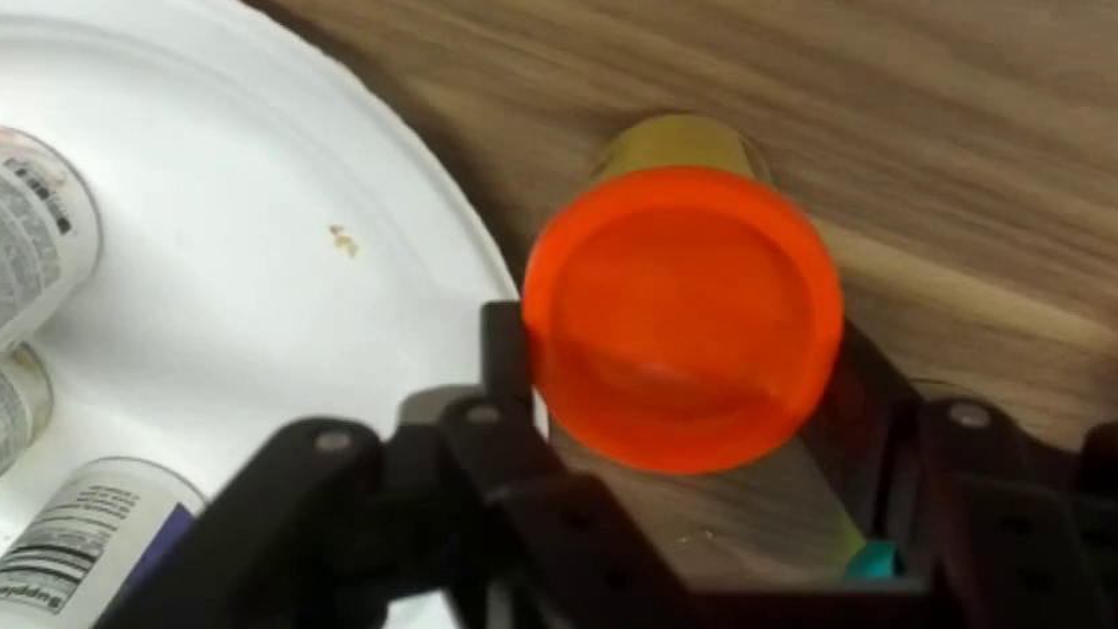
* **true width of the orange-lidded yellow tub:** 5 cm
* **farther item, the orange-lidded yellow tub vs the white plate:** The white plate
